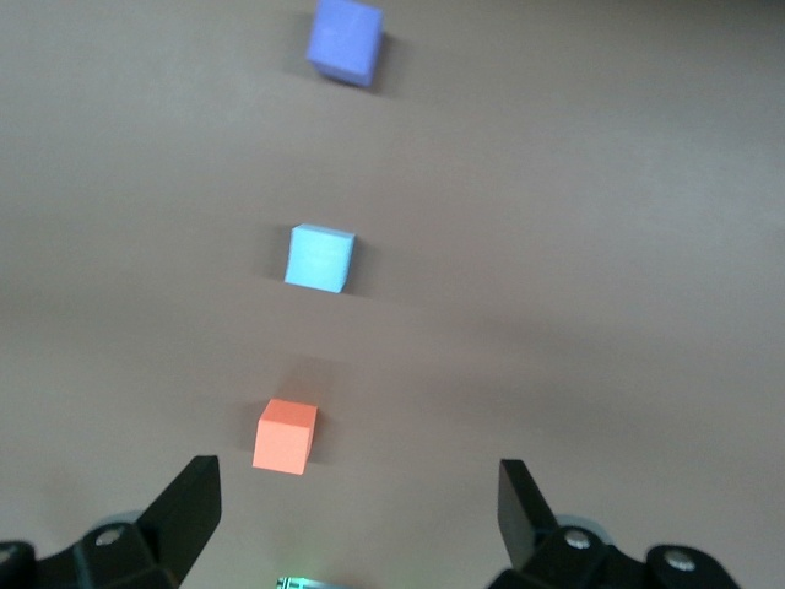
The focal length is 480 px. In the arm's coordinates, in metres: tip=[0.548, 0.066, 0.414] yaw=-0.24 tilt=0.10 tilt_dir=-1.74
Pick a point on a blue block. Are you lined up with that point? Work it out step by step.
Blue block: at (320, 258)
Where the gripper would land: (380, 273)
Offset right in the image ≈ -0.062 m
Offset up in the image ≈ 0.027 m
Image right, in the arm's axes = (cos(yaw), sin(yaw)) = (cos(-0.24), sin(-0.24)) = (0.971, -0.238)
Image up, in the arm's axes = (-sin(yaw), cos(yaw)) = (0.238, 0.971)
Move = offset right * image right + offset up * image up = -0.062 * (0.971, -0.238) + 0.027 * (0.238, 0.971) = (-0.054, 0.041) m
Target = tip + move = (0.548, 0.066) + (-0.054, 0.041) = (0.494, 0.107) m
Length of the move = sqrt((-0.054)^2 + 0.041^2) = 0.068 m
Lined up (within 0.02 m)? 0.068 >= 0.02, so no
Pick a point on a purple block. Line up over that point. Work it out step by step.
Purple block: at (345, 39)
Where the gripper would land: (380, 273)
Offset right in the image ≈ -0.029 m
Offset up in the image ≈ 0.239 m
Image right, in the arm's axes = (cos(yaw), sin(yaw)) = (cos(-0.24), sin(-0.24)) = (0.971, -0.238)
Image up, in the arm's axes = (-sin(yaw), cos(yaw)) = (0.238, 0.971)
Move = offset right * image right + offset up * image up = -0.029 * (0.971, -0.238) + 0.239 * (0.238, 0.971) = (0.029, 0.239) m
Target = tip + move = (0.548, 0.066) + (0.029, 0.239) = (0.577, 0.305) m
Length of the move = sqrt(0.029^2 + 0.239^2) = 0.241 m
Already lined up (within 0.02 m)? 0.241 >= 0.02, so no
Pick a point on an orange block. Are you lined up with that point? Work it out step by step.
Orange block: at (283, 436)
Where the gripper would land: (380, 273)
Offset right in the image ≈ -0.116 m
Offset up in the image ≈ -0.184 m
Image right, in the arm's axes = (cos(yaw), sin(yaw)) = (cos(-0.24), sin(-0.24)) = (0.971, -0.238)
Image up, in the arm's axes = (-sin(yaw), cos(yaw)) = (0.238, 0.971)
Move = offset right * image right + offset up * image up = -0.116 * (0.971, -0.238) + (-0.184) * (0.238, 0.971) = (-0.156, -0.151) m
Target = tip + move = (0.548, 0.066) + (-0.156, -0.151) = (0.392, -0.085) m
Length of the move = sqrt((-0.156)^2 + (-0.151)^2) = 0.217 m
Lined up (within 0.02 m)? 0.217 >= 0.02, so no
